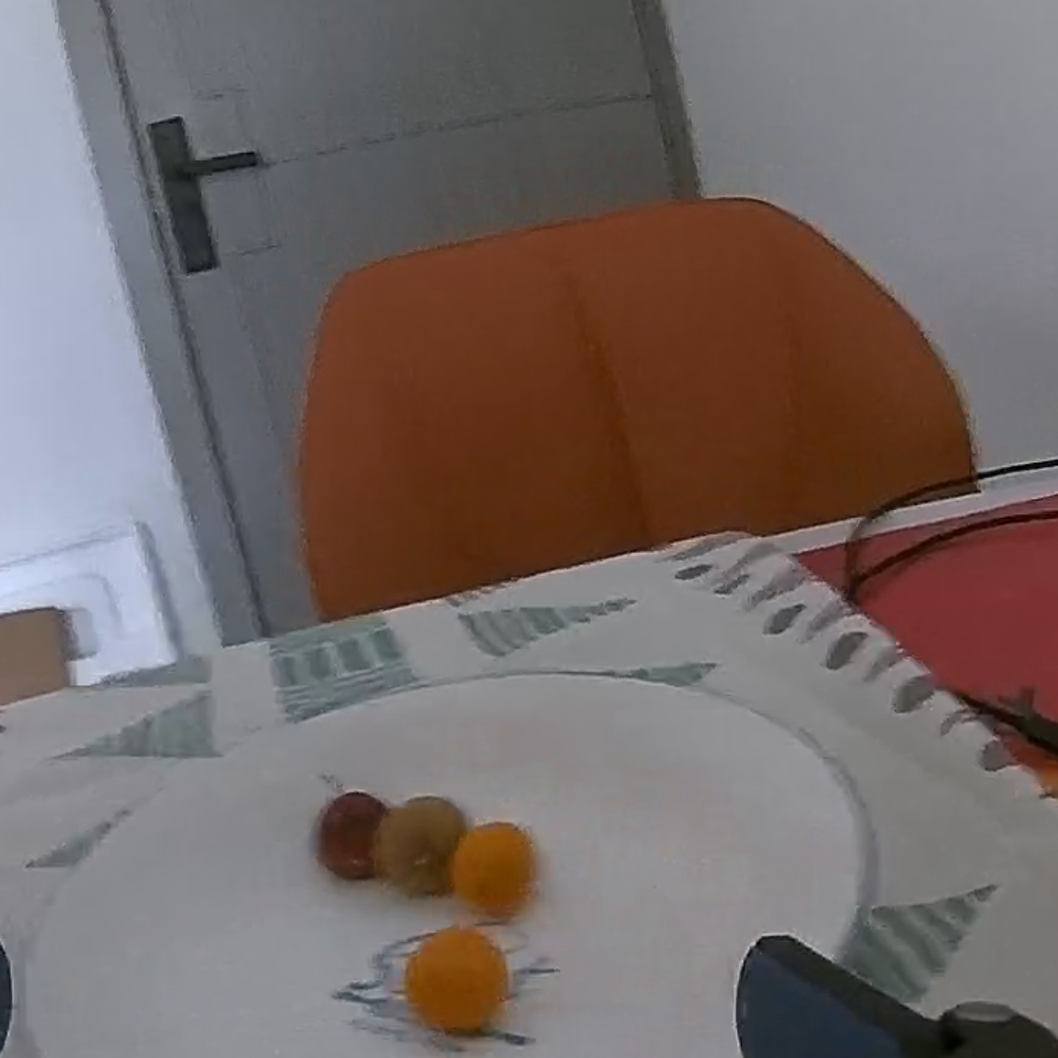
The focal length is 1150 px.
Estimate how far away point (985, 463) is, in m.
1.101
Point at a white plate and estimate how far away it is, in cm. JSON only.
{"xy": [211, 999], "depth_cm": 29.1}
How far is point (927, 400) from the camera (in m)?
0.715
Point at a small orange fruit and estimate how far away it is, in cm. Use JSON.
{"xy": [457, 979], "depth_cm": 26.1}
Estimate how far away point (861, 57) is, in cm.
106.4
